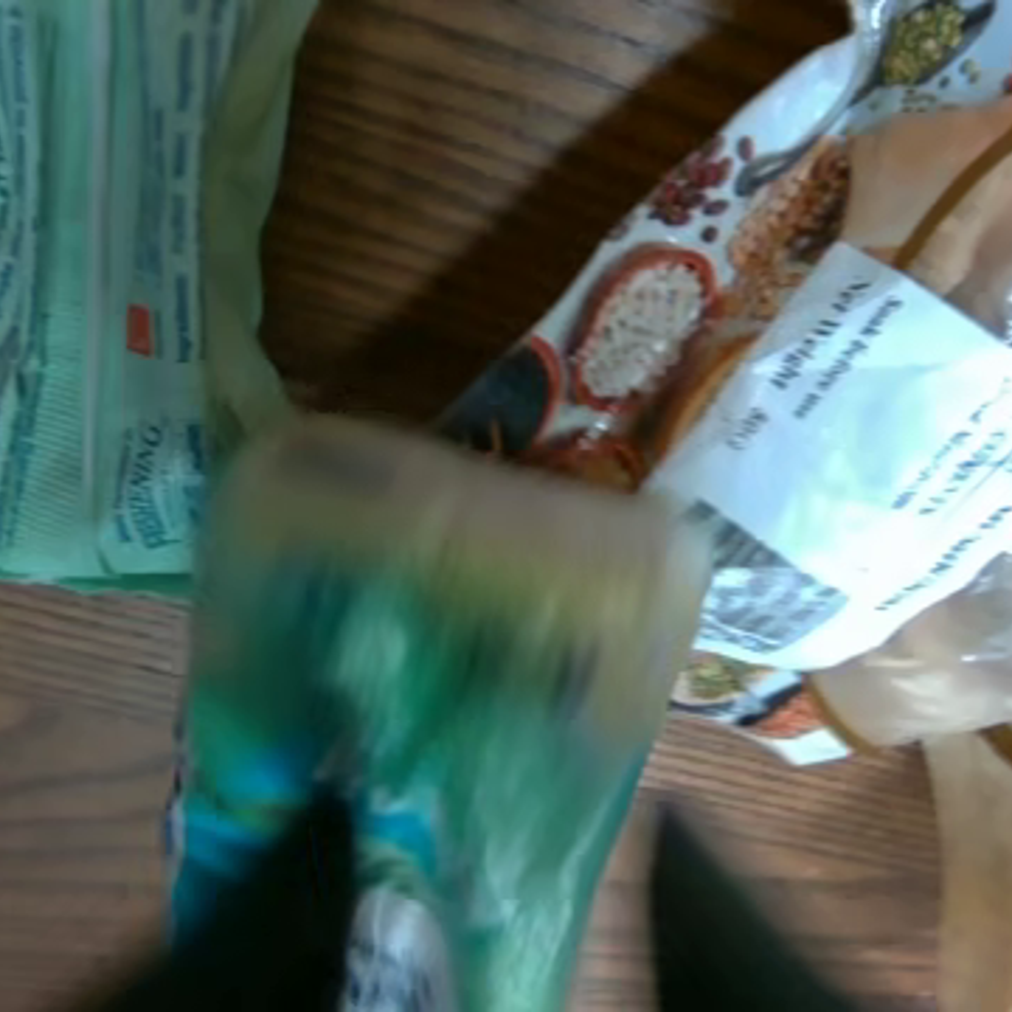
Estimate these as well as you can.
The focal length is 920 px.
For the label @ (889, 453), the width is 4 cm.
The picture puts the pale green packet @ (26, 375) at a depth of 11 cm.
Between the pale green packet @ (26, 375) and the label @ (889, 453), the distance is 10 cm.
